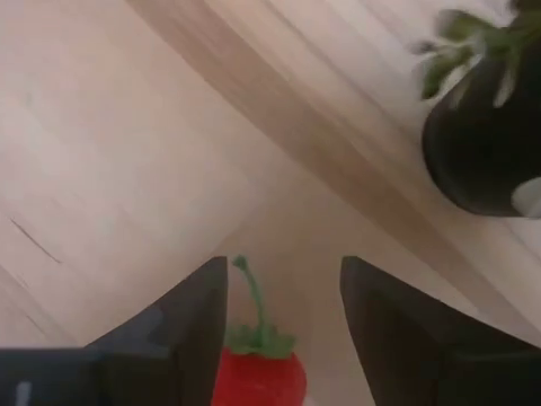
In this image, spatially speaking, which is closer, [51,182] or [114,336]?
[114,336]

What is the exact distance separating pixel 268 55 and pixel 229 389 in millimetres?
146

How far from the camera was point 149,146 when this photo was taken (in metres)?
0.156

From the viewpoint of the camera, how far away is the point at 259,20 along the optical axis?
176 millimetres

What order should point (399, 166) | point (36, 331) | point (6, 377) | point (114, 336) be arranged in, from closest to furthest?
point (6, 377) < point (114, 336) < point (36, 331) < point (399, 166)

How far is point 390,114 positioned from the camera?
0.605 feet

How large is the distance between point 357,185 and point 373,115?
1.45 inches

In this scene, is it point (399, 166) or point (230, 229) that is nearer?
point (230, 229)

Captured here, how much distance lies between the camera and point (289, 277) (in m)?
0.161

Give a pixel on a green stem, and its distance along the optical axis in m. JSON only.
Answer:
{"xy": [260, 338], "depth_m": 0.153}

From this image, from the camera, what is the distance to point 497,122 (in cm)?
12.9

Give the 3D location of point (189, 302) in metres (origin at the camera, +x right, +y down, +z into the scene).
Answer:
(-0.016, 0.020, 0.073)

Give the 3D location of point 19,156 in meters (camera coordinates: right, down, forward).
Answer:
(-0.102, -0.019, 0.143)

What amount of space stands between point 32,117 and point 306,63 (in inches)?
4.90

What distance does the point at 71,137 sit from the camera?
14.9 cm

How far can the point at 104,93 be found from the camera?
0.155 m

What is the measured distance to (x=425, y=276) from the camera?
17.5 cm

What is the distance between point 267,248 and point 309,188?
0.034m
